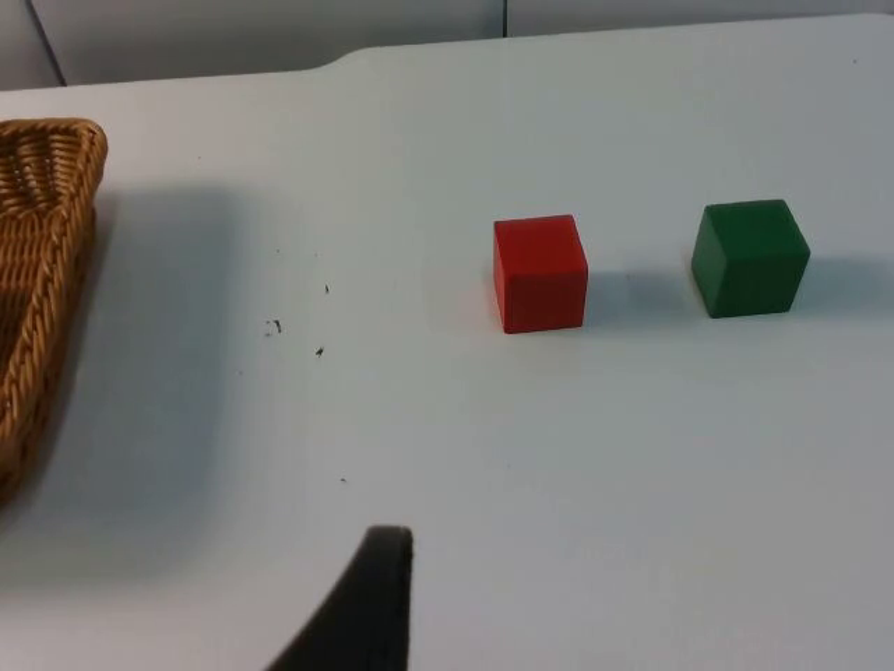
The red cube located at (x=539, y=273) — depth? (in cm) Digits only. 47.3
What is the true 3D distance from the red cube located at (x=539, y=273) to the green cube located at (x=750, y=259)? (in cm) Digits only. 11.6
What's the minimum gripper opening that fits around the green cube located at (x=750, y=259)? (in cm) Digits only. 7.2
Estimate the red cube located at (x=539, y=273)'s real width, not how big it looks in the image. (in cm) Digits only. 5.2
